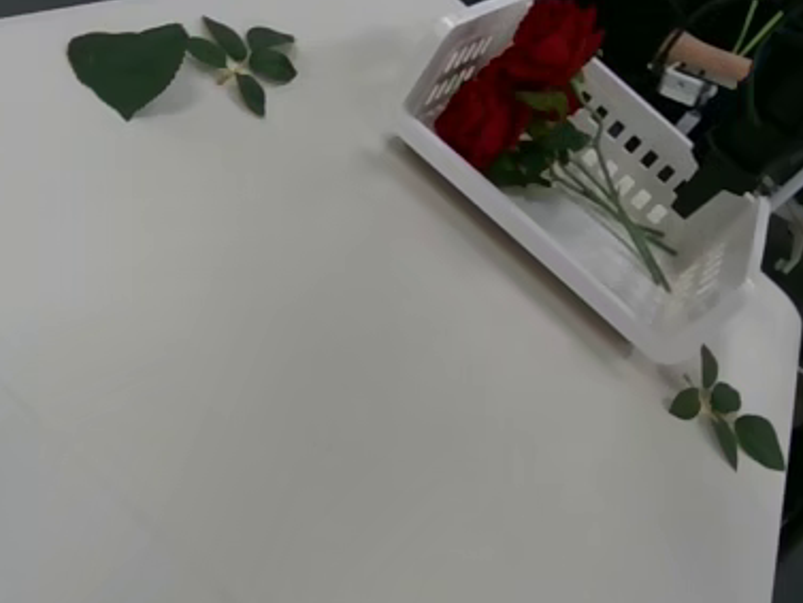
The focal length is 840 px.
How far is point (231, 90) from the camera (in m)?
0.70
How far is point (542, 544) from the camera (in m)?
0.56
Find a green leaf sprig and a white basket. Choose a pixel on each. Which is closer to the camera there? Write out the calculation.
Green leaf sprig: at (263, 54), depth ≈ 75.0 cm
White basket: at (642, 158), depth ≈ 93.4 cm
Compare the depths: 75.0 < 93.4
Closer: green leaf sprig
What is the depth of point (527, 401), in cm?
64.5
